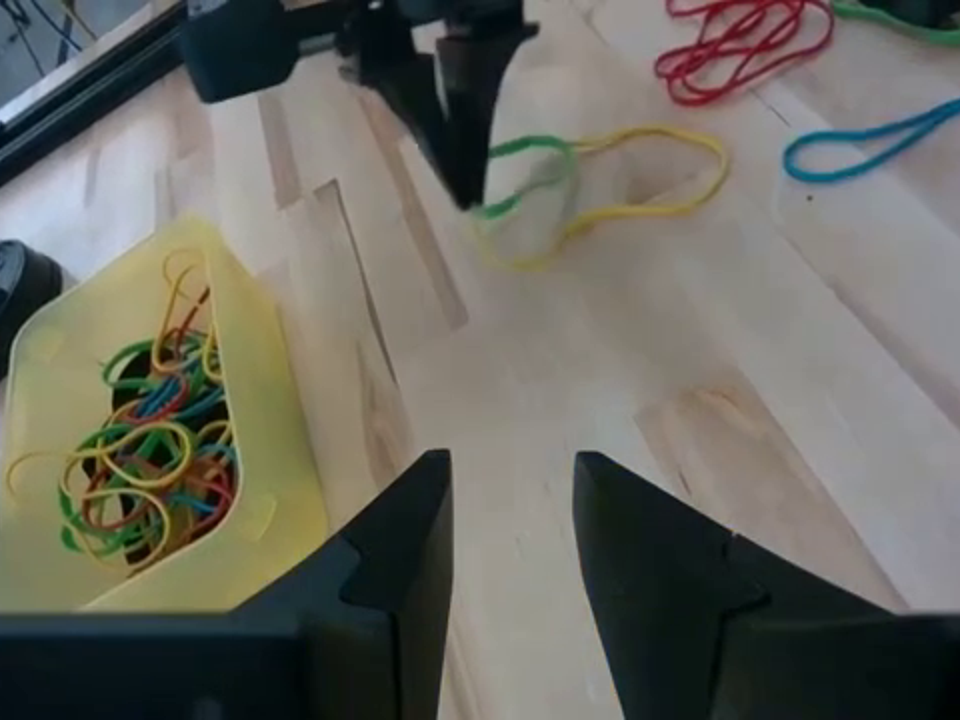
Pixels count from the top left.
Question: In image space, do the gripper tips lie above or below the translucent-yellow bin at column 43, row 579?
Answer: Above.

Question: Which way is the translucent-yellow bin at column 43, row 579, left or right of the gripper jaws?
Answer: Left.

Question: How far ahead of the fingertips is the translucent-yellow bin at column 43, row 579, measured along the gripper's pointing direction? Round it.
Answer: 13 centimeters.

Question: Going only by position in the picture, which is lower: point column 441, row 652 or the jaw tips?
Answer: Point column 441, row 652.

